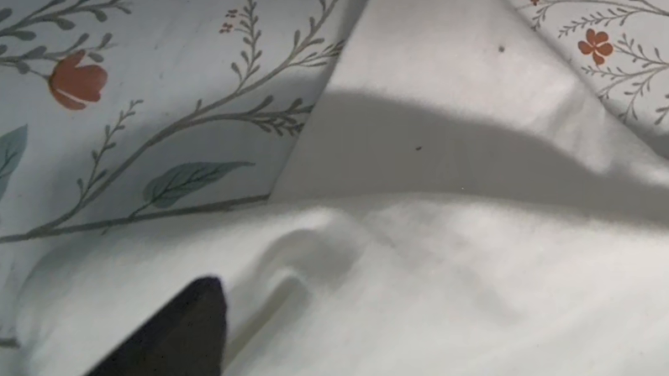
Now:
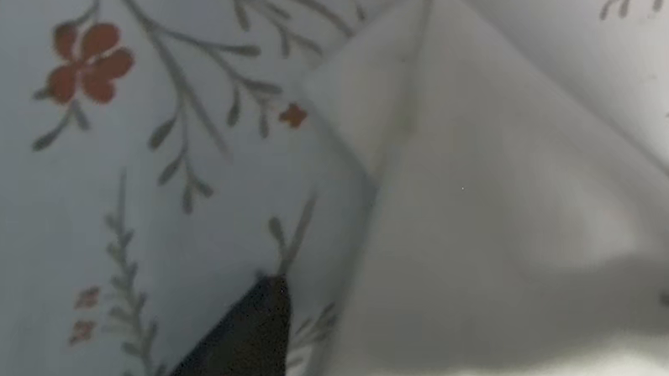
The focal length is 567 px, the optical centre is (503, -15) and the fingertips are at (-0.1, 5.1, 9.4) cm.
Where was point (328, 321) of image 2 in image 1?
[339, 47]
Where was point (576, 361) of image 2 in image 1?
[459, 74]
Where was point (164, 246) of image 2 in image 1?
out of view
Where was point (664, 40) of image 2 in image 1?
out of view
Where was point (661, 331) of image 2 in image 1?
[500, 71]
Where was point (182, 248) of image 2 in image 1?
[278, 0]
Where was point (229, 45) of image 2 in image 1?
out of view
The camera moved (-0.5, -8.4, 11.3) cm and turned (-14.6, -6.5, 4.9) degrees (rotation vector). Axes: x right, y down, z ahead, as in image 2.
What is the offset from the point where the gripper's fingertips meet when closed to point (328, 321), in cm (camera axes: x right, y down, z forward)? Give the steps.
Same point in image 1: (339, 47)
Lens distortion: small
With the camera's turn undone = (339, 47) rotated by (14.6, 6.5, -4.9) degrees = (406, -87)
Shift in y = -87 - 321 = -408 px
Pixels from centre = -87 - (-15) = -72 px
Depth = (focal length * move down - pixels from centre * move ahead) / shift = (567 * (-8.4) - (-72) * 11.3) / (-408) = (-4762.8 - (-813.6)) / (-408) = -3949.2 / (-408) = 9.7 cm
Right of the camera ~ -3.0 cm
Down from the camera ~ 5.4 cm
From the fingertips = (right, down, depth) - fingertips = (-3.0, 5.4, 9.7) - (-0.1, 5.1, 9.4) = (-2.9, 0.3, 0.3) cm
Between the fingers? maybe
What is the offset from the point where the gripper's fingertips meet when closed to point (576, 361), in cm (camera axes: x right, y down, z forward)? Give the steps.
Same point in image 1: (459, 74)
Lens distortion: small
With the camera's turn undone = (459, 74) rotated by (14.6, 6.5, -4.9) degrees = (525, -71)
Shift in y = -71 - 361 = -432 px
Pixels from centre = -71 - (-15) = -56 px
Depth = (focal length * move down - pixels from centre * move ahead) / shift = (567 * (-8.4) - (-56) * 11.3) / (-432) = (-4762.8 - (-632.8)) / (-432) = -4130 / (-432) = 9.6 cm
Right of the camera ~ 1.2 cm
Down from the camera ~ 5.9 cm
From the fingertips = (right, down, depth) - fingertips = (1.2, 5.9, 9.6) - (-0.1, 5.1, 9.4) = (1.3, 0.8, 0.2) cm
Between the fingers? yes
